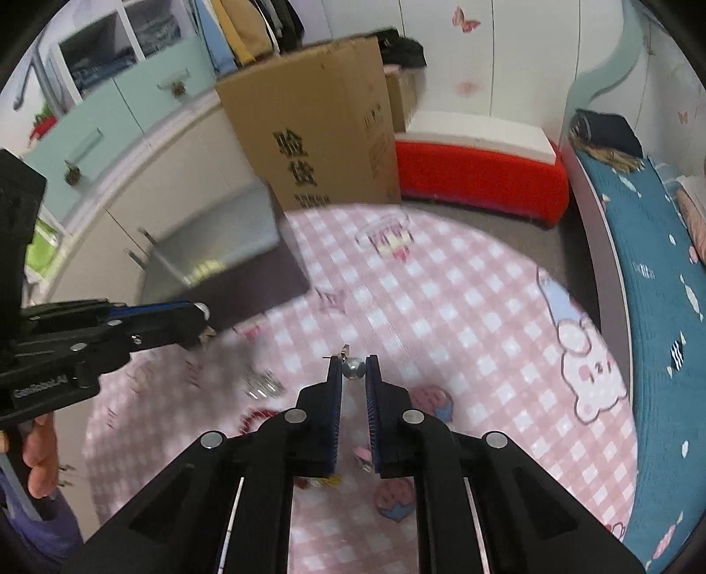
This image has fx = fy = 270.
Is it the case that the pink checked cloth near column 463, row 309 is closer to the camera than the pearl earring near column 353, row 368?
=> Nope.
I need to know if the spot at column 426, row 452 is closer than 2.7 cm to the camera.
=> Nope.
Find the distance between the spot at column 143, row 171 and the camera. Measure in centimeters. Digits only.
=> 52
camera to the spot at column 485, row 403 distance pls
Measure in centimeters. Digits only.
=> 16
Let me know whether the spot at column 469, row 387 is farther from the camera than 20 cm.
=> Nope.
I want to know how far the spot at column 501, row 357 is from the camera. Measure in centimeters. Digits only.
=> 17
